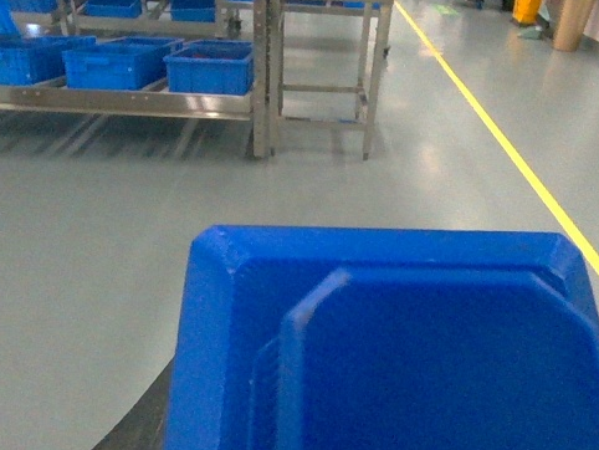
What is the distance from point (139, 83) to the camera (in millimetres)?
2233

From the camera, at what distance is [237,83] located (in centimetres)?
216.7

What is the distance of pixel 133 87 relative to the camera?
7.232 ft

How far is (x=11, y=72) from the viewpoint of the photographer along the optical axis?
2.218 meters

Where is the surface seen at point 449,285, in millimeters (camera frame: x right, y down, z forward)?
(18, 7, 61)

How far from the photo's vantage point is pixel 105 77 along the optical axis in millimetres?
2185

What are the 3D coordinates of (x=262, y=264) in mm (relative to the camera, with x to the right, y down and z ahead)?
(-5, 5, 66)

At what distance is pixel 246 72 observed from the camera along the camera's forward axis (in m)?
2.179

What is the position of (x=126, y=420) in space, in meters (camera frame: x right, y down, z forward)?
(-0.025, 0.029, 0.074)

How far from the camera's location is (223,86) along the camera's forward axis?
2173mm

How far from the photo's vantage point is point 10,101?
2177 millimetres

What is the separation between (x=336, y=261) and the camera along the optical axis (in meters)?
0.065
